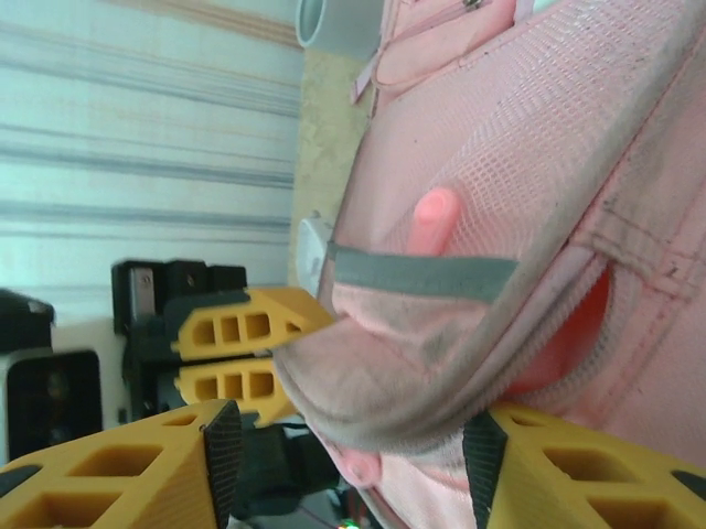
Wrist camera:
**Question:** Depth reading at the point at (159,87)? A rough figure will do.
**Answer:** About 609 millimeters

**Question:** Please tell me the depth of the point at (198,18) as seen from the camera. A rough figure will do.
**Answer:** About 612 millimeters

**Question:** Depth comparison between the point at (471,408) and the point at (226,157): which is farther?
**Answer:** The point at (226,157)

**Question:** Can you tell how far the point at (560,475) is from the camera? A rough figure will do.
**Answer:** About 62 millimeters

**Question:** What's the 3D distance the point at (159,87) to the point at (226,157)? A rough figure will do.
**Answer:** About 131 millimeters

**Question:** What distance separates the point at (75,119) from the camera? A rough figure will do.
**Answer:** About 573 millimeters

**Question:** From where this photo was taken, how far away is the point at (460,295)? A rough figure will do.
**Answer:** About 93 millimeters

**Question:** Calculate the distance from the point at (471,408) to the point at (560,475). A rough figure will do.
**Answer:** About 23 millimeters

